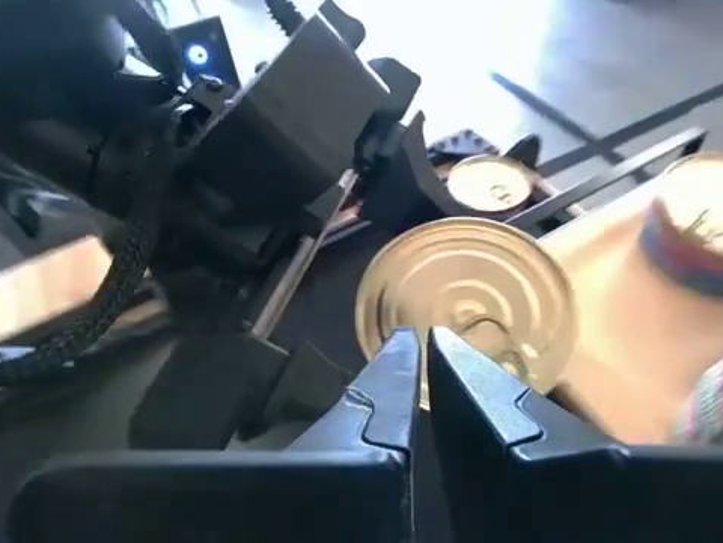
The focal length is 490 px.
**Figure out whether the held tin near (467, 302) or point (643, 325) is nearer the camera.
Options: point (643, 325) | the held tin near (467, 302)**
the held tin near (467, 302)

**Can you measure the held tin near (467, 302) to point (643, 325)?
Options: 9 cm | 15 cm**
15 cm

**How far is point (702, 53) from where the picture was taken?
Options: 355 cm | 243 cm**
243 cm

